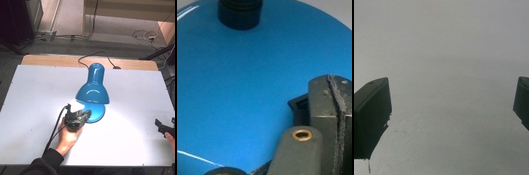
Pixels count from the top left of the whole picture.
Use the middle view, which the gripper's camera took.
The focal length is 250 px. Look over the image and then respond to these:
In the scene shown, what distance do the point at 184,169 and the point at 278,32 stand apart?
87mm

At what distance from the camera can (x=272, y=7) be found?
15.9cm

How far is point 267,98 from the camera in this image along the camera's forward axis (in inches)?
4.61

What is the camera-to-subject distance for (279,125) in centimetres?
10.9

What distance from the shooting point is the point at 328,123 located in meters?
0.076

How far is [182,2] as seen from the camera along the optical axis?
0.191 m

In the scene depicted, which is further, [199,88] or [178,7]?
[178,7]

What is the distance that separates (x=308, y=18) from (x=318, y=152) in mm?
112

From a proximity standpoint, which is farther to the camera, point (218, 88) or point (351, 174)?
point (218, 88)

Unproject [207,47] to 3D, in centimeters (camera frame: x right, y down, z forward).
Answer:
(-2.9, -2.1, 13.2)

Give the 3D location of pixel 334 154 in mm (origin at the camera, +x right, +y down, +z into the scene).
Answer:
(22, 21, 75)

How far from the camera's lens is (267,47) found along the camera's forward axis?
0.137m

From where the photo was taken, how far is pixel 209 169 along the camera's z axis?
0.099 meters

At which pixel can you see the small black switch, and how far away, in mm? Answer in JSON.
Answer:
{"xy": [299, 105], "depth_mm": 114}

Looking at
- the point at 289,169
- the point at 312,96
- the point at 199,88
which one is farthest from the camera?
the point at 199,88

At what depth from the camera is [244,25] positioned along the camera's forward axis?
0.141 metres

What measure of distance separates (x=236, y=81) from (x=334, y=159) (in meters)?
0.063

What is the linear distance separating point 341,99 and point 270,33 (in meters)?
0.074
